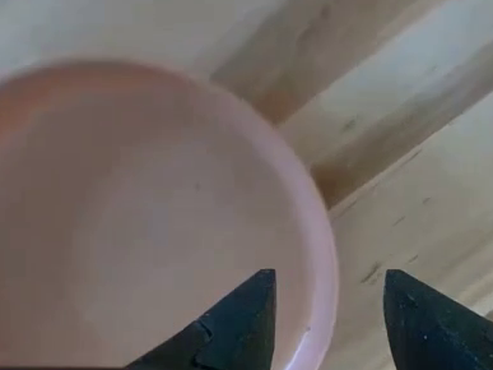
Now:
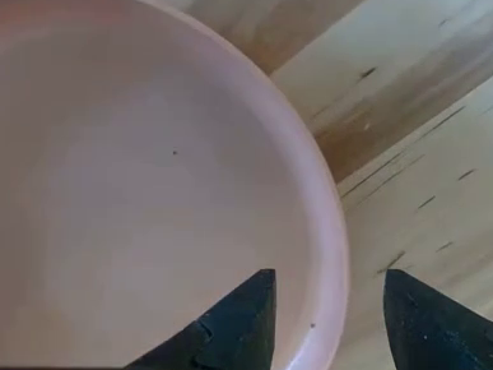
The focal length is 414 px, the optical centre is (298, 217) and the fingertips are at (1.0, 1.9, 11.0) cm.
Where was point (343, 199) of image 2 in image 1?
[332, 223]
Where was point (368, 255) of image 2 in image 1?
[353, 267]
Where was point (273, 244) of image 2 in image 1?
[275, 259]
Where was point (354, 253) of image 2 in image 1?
[342, 265]
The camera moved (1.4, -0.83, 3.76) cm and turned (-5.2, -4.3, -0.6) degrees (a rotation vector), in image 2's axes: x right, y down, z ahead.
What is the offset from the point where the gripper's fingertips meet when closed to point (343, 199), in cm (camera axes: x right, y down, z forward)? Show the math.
Same point in image 1: (332, 223)
Lens distortion: small
Corrected for the turn = (332, 223) rotated by (5.2, 4.3, 0.6) degrees = (364, 186)
Parallax in x = 364 - 343 = 21 px
Pixels from centre = 364 - 298 = 66 px
Depth = (focal length · move right - pixels from centre · move ahead) / parallax = (414 · 1.4 - 66 · 3.76) / 21 = (579.6 - 248.16) / 21 = 331.44 / 21 = 15.8 cm
Right of the camera = (x - centre x) · depth / focal length = (343 - 298) · 15.8 / 414 = 1.7 cm
Down from the camera = (y - centre y) · depth / focal length = (199 - 217) · 15.8 / 414 = -0.7 cm
Offset = (right, down, depth) - fingertips = (1.7, -0.7, 15.8) - (1.0, 1.9, 11.0) = (0.7, -2.6, 4.8) cm
Would the fingertips close on that exact spot? no
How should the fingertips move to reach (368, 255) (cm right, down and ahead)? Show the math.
Same point in image 1: (353, 267)
Lens distortion: small
Corrected for the turn = (353, 267) rotated by (5.2, 4.3, 0.6) degrees = (384, 230)
Parallax in y = 230 - 255 = -25 px
Pixels from centre = 230 - 217 = 13 px
Depth = (focal length · move down - pixels from centre · move ahead) / parallax = (414 · (-0.83) - 13 · 3.76) / (-25) = (-343.62 - 48.88) / (-25) = -392.5 / (-25) = 15.7 cm
Right of the camera = (x - centre x) · depth / focal length = (368 - 298) · 15.7 / 414 = 2.7 cm
Down from the camera = (y - centre y) · depth / focal length = (255 - 217) · 15.7 / 414 = 1.4 cm
Offset = (right, down, depth) - fingertips = (2.7, 1.4, 15.7) - (1.0, 1.9, 11.0) = (1.7, -0.5, 4.7) cm
Would the fingertips close on that exact spot? no
